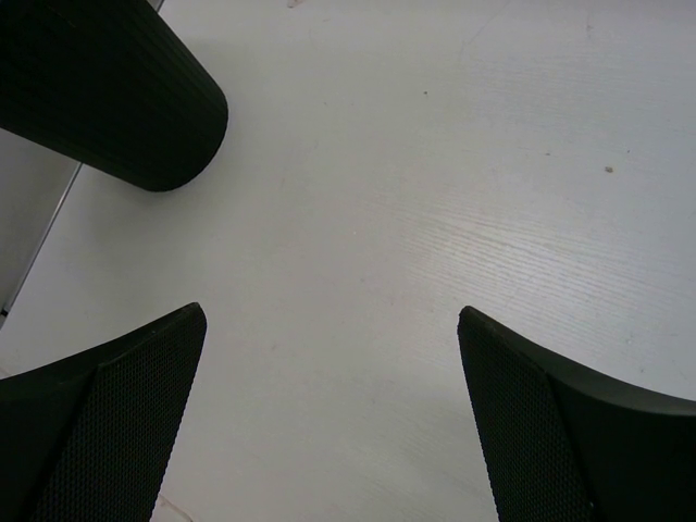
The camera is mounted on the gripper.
What is the distance between the camera and the point at column 455, row 489 (centimetres)? 36.9cm.
Please tell me the depth of the point at column 446, row 349 as seen from the camera. Measure in centimetres. 40.1cm.
Which sits closer to the camera, the point at column 190, row 327 or the point at column 418, row 169, in this frame? The point at column 190, row 327.
